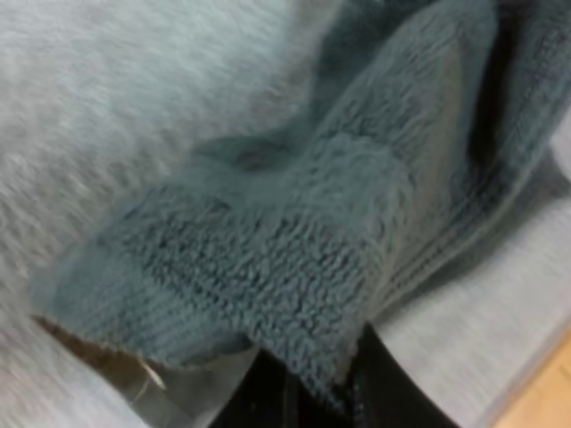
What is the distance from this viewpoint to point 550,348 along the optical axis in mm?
316

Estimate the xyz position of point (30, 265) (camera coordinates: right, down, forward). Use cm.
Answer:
(-11.9, 1.9, 24.4)

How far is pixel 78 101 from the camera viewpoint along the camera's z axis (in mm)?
246

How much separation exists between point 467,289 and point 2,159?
0.24 meters

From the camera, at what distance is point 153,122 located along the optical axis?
0.834 feet

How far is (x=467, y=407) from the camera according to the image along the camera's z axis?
0.997ft

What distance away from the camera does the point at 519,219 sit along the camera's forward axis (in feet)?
1.01

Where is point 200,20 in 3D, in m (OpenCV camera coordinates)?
(-0.046, -0.096, 0.258)

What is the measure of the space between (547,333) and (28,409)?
10.82 inches

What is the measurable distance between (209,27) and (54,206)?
109 mm

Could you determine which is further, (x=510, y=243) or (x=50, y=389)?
(x=510, y=243)

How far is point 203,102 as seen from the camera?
0.26 m

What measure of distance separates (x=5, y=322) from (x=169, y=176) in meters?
0.10

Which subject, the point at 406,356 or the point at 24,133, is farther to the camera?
the point at 406,356

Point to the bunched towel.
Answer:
(294, 251)

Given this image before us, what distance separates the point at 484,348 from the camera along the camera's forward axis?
30.5 cm

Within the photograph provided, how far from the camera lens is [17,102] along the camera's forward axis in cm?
24.0
